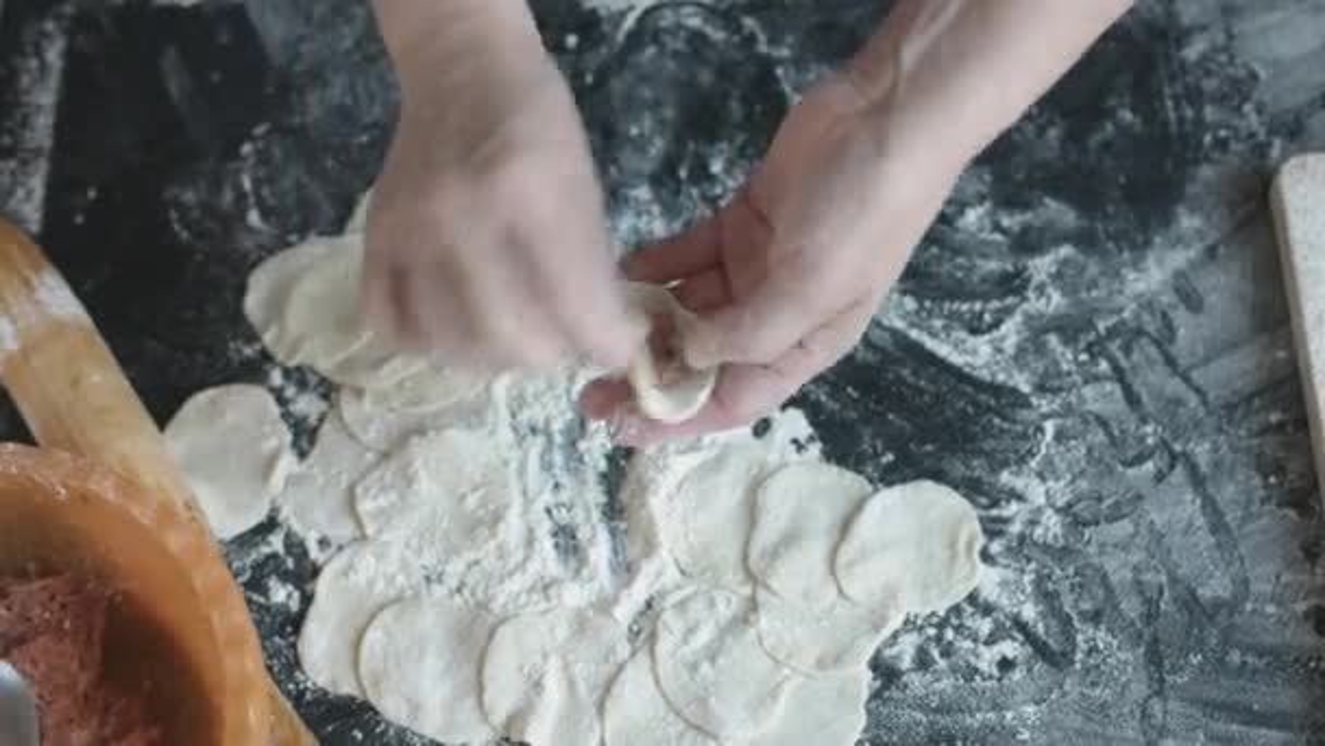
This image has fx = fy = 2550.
What distance separates pixel (221, 389) from the camera, in feet? A rough figure will do. Answer: 4
How much distance separates the camera from the pale dough piece near (439, 491), in feet? A rough figure will do. Answer: 4
What's the distance from my viewpoint to the rolled dough circle near (232, 454), in feet? A rough figure will do. Answer: 4
Range to pixel (1267, 160), in feet? A rough figure will do. Answer: 4
